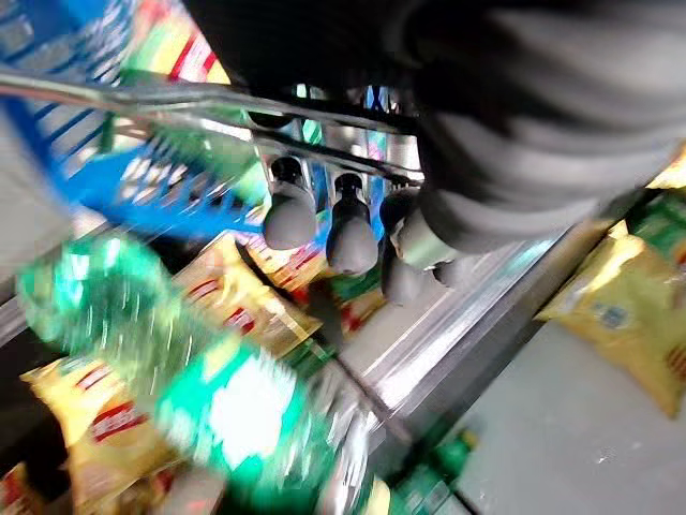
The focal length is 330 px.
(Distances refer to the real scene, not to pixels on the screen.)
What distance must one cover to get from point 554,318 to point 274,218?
601 millimetres

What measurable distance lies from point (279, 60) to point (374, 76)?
0.02 metres

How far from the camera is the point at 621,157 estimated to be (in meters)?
0.05

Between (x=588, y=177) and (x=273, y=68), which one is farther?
(x=273, y=68)

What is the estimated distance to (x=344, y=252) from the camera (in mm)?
114

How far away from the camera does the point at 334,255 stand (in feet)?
0.38

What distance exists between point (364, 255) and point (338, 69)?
0.06m

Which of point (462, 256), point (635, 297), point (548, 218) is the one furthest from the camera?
point (635, 297)

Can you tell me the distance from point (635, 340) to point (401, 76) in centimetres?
67.3

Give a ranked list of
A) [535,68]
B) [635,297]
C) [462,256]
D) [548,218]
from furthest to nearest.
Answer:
[635,297]
[462,256]
[548,218]
[535,68]

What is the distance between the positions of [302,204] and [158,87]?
55 millimetres

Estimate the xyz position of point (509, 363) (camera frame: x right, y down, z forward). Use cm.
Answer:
(29.7, 16.1, 62.8)

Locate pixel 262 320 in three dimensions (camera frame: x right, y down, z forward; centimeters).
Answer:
(-10.6, 5.2, 40.1)

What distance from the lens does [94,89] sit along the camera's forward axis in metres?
0.10

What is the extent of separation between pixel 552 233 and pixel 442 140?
0.101ft

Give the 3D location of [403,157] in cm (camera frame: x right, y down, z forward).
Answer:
(1.8, -4.2, 11.7)

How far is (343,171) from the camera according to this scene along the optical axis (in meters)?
0.12

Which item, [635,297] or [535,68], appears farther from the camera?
[635,297]

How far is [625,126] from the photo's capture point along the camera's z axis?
0.04m

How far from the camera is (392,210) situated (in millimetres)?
119

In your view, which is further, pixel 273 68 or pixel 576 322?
pixel 576 322

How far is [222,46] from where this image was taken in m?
0.07

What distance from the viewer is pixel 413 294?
11.9 cm
